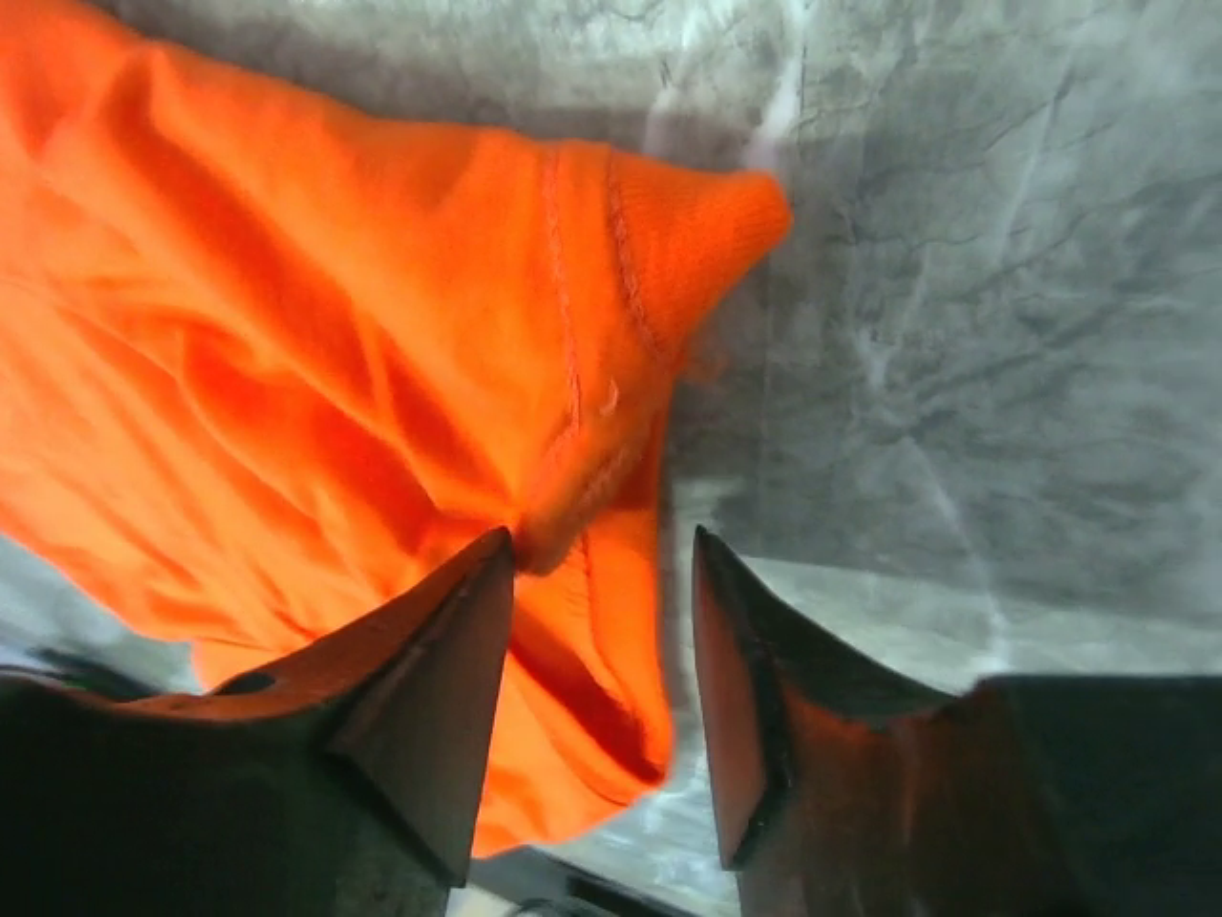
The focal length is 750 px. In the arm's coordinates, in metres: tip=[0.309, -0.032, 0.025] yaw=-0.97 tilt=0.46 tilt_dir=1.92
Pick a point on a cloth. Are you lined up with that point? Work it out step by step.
Cloth: at (319, 342)
Where the gripper would land: (610, 530)
Offset right in the image ≈ -0.055 m
Offset up in the image ≈ 0.035 m
Image right, in the arm's axes = (cos(yaw), sin(yaw)) = (cos(-0.97), sin(-0.97)) = (0.565, -0.825)
Image up, in the arm's axes = (-sin(yaw), cos(yaw)) = (0.825, 0.565)
Move = offset right × image right + offset up × image up = -0.055 × (0.565, -0.825) + 0.035 × (0.825, 0.565) = (-0.002, 0.065) m
Goal = tip + move = (0.309, -0.032) + (-0.002, 0.065) = (0.307, 0.033) m
Length of the move = √((-0.002)² + 0.065²) = 0.065 m
Lined up (within 0.02 m)? 0.065 ≥ 0.02, so no
